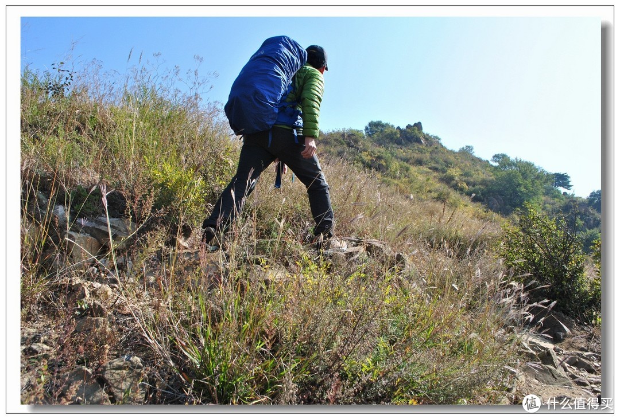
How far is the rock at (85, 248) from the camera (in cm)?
243.8
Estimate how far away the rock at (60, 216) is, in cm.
266.1
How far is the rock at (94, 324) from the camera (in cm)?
176.0
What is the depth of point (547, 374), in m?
2.660
